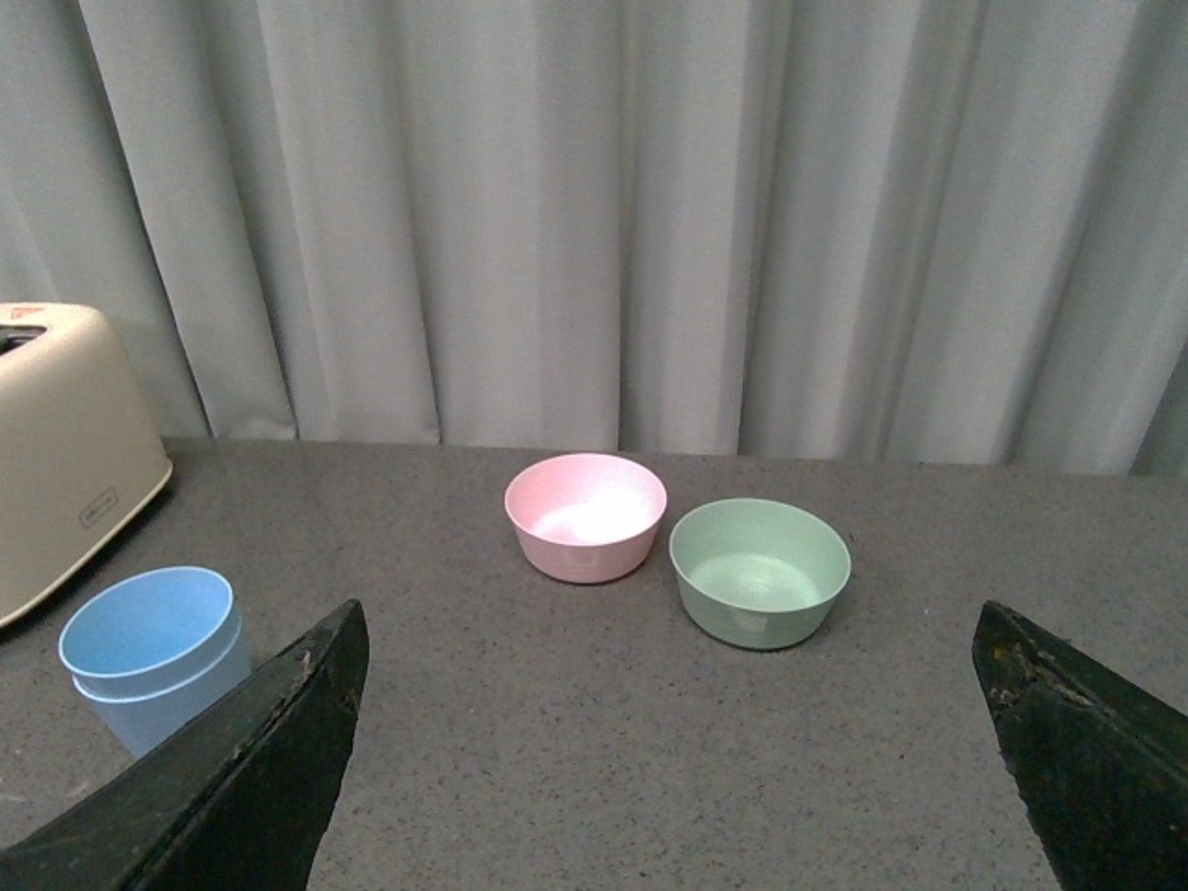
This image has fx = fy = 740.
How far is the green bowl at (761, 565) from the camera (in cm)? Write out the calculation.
True size ~ 11.5 cm
Edges: (678, 573), (849, 573)
Apparent size = 849 - 678 = 171 px
Depth = focal length * true size / apparent size = 740 * 11.5 / 171 = 49.8 cm
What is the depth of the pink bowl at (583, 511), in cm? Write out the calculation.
True size ~ 11.3 cm
Edges: (509, 517), (659, 517)
Apparent size = 659 - 509 = 150 px
Depth = focal length * true size / apparent size = 740 * 11.3 / 150 = 55.7 cm
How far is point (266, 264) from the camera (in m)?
0.642
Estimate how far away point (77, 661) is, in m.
0.346
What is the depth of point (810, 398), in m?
0.693
